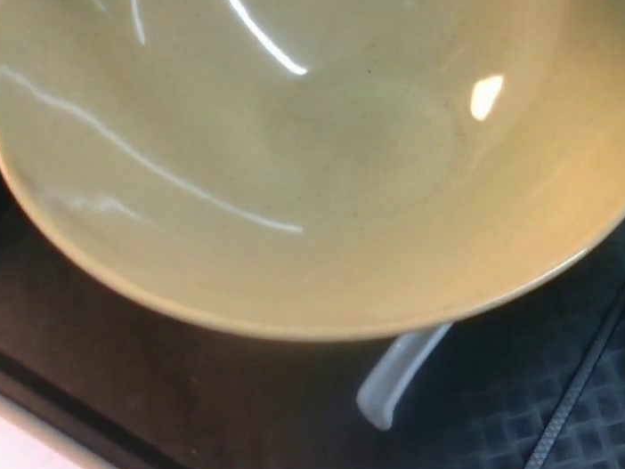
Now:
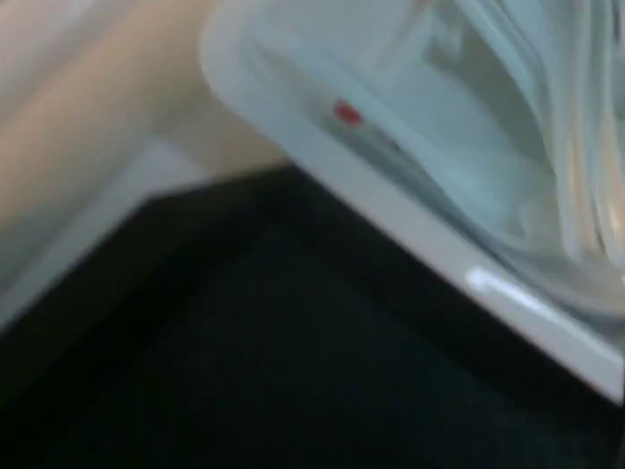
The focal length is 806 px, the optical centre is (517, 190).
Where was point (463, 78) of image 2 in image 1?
out of view
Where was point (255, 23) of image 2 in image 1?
out of view
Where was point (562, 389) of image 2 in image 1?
hidden
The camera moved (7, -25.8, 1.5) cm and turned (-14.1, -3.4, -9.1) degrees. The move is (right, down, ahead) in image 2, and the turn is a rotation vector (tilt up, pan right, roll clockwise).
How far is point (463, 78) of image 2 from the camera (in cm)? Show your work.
In image 1: out of view, so can't triangulate
Depth ~ 32.5 cm
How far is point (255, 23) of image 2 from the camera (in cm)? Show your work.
In image 1: out of view, so can't triangulate
Depth ~ 28.3 cm
